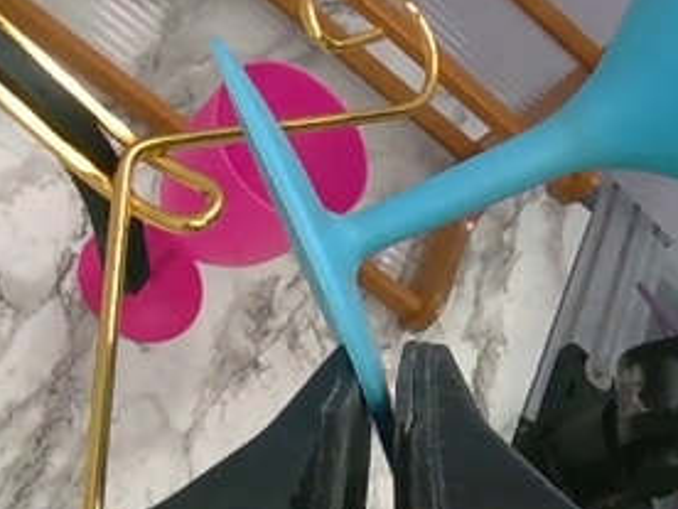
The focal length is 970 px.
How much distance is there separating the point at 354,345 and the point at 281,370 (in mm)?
463

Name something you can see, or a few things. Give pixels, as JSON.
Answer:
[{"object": "bowl", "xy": [325, 168]}]

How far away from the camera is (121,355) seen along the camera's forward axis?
0.537 meters

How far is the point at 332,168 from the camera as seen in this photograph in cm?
46.7

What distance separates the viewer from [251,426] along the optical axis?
1.850 ft

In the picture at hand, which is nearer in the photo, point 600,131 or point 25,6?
point 600,131

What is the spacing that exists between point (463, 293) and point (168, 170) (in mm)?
486

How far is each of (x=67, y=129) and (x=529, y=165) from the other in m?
0.128

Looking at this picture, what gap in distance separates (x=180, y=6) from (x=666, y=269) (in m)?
0.506

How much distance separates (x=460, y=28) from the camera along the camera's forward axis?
2.196 ft

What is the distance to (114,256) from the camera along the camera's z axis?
9.09 inches

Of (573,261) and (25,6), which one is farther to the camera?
(573,261)

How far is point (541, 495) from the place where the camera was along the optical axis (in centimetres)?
8.7

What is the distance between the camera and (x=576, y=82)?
2.149 feet

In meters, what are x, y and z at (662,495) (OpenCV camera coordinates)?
(0.212, 0.158, 0.614)

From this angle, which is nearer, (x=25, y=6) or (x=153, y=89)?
(x=25, y=6)

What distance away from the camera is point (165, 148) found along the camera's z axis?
0.250 m

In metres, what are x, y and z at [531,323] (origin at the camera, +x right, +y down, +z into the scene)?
(0.152, 0.054, 0.749)
